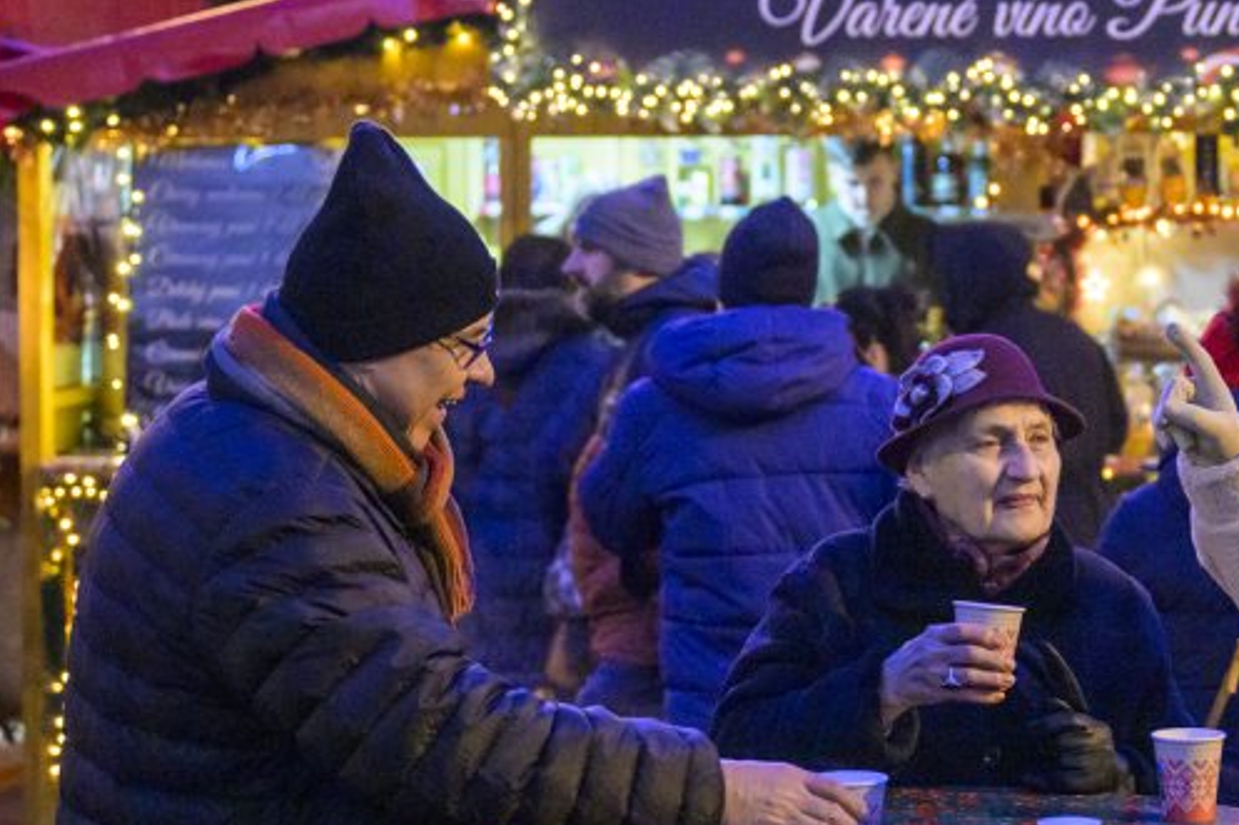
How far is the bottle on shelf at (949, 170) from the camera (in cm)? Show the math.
Edge pixels: (953, 137), (950, 212)
True size ~ 29.1 cm
Size in pixels = sqrt((953 - 950)**2 + (212 - 137)**2) = 75 px
Focal length ~ 2900 px
Depth = focal length * true size / size in pixels = 2900 * 29.1 / 75 = 1125.2 cm
